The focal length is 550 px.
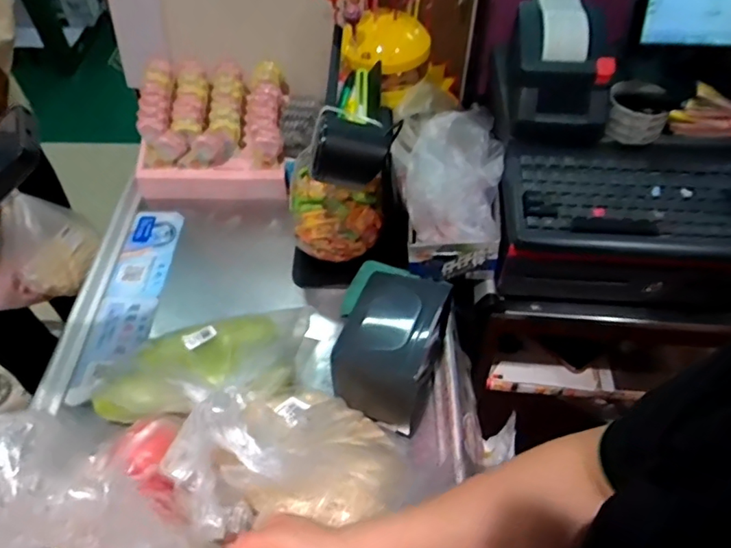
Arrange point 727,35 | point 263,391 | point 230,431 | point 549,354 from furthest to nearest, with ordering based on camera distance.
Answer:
point 549,354 > point 727,35 > point 263,391 > point 230,431

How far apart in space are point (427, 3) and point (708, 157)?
43.2 cm

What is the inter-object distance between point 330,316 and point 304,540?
389mm

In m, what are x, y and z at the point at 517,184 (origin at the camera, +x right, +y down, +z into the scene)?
(0.201, -0.119, 0.725)

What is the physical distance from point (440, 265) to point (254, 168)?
0.347 metres

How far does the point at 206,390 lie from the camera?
0.572 m

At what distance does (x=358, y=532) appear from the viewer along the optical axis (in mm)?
447

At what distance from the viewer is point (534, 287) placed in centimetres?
74.3

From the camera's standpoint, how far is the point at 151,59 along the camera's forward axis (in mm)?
887

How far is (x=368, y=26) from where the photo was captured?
75.8 centimetres

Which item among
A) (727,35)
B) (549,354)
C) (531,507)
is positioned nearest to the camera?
(531,507)

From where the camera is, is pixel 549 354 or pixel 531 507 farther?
pixel 549 354

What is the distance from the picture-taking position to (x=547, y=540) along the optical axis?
40.7 centimetres

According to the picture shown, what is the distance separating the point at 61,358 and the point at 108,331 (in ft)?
0.214

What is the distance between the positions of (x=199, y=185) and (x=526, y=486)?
686 mm

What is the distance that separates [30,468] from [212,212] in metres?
0.616

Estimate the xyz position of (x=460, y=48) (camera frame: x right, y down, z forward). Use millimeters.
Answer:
(165, -390, 949)

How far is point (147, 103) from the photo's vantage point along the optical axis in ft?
2.764

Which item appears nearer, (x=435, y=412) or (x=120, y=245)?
(x=435, y=412)

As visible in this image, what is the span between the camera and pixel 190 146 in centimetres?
85.6

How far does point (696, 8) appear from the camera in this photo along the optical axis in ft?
2.216

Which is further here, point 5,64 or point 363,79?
point 5,64

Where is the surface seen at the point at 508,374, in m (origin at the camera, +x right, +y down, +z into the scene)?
(0.240, 0.168, 0.918)
